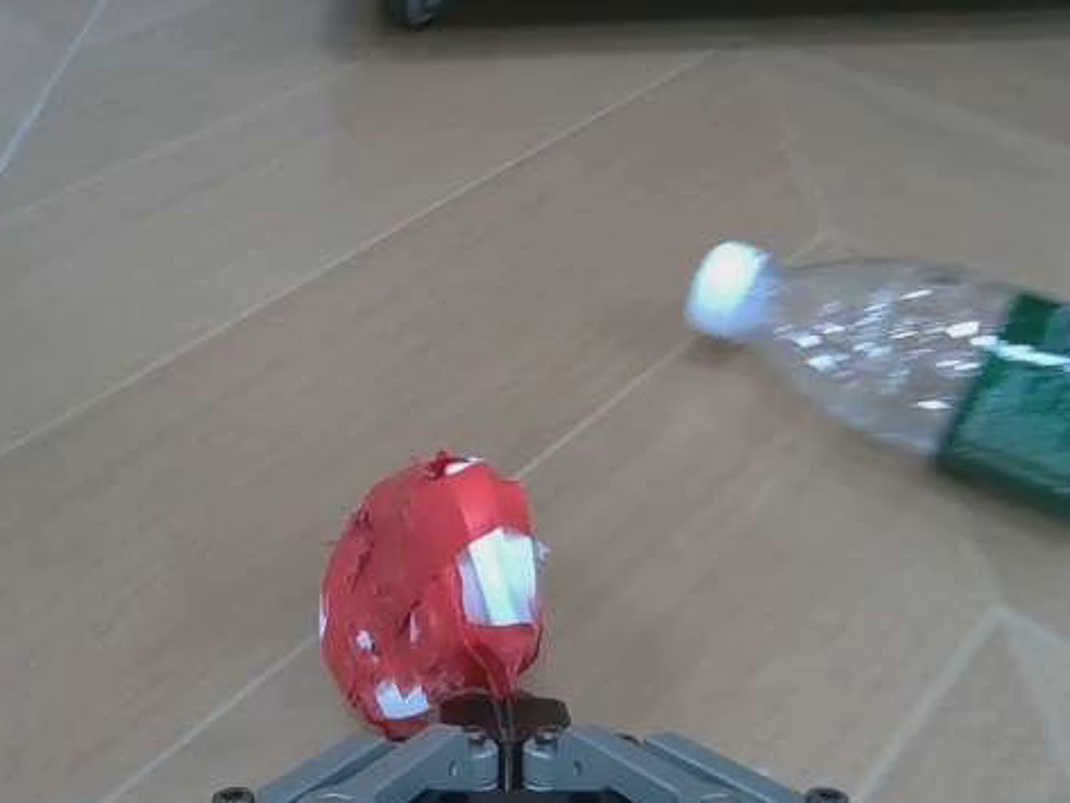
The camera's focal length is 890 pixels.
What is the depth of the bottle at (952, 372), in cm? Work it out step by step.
Physical size ~ 5.7 cm
Opposite edges: (925, 455), (983, 280)
Size in pixels = sqrt((983 - 925)**2 + (455 - 280)**2) = 184 px
Distance from the camera = focal length * physical size / size in pixels = 890 * 5.7 / 184 = 27.6 cm
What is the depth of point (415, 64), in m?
0.51
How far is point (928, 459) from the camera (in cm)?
29.5
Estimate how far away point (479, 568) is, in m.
0.21
